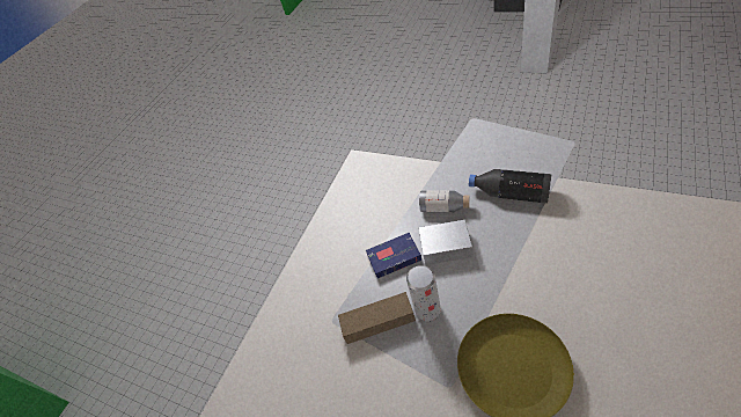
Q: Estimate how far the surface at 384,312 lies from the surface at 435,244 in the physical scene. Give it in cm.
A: 18.5cm
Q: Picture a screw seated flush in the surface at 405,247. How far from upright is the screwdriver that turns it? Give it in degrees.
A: 0°
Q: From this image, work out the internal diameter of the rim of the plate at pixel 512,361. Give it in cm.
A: 19.3cm
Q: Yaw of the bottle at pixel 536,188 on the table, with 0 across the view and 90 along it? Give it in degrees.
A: 19°
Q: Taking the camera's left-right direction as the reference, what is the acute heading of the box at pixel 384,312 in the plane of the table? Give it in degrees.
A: 15°
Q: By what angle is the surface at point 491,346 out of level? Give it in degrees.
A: 1°
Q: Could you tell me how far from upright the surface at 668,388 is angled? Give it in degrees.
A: 90°
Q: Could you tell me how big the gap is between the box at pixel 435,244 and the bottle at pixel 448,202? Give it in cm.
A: 4.4cm
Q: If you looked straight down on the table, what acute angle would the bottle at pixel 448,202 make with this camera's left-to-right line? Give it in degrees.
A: 11°
